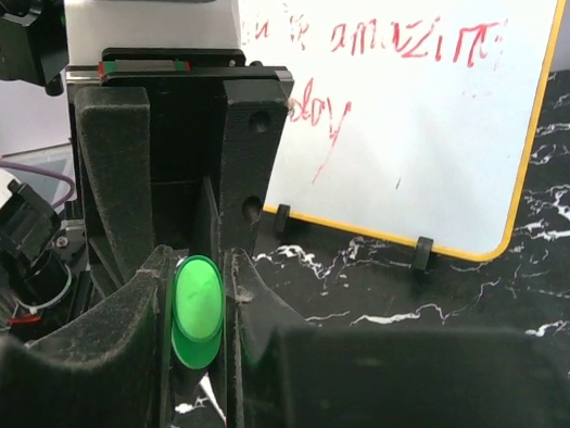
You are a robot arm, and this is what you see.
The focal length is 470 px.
Is pixel 159,28 less than 26 centimetres away from where the picture was taken?
a) No
b) Yes
Answer: b
Is the whiteboard at 415,99 out past 20 centimetres from the camera?
a) Yes
b) No
Answer: a
Compare pixel 89,4 with pixel 450,155: which one is closer to the camera?
a) pixel 450,155
b) pixel 89,4
Answer: b
For pixel 352,149 and pixel 105,22, whose distance to the camera is larger?
a) pixel 352,149
b) pixel 105,22
Answer: a
How far away does pixel 84,391 sit from the point where this was shot?
a) 2.9 centimetres
b) 4.6 centimetres
Answer: b
How far from the camera would you say pixel 97,99 is?
a) 13.2 centimetres
b) 25.5 centimetres
Answer: a
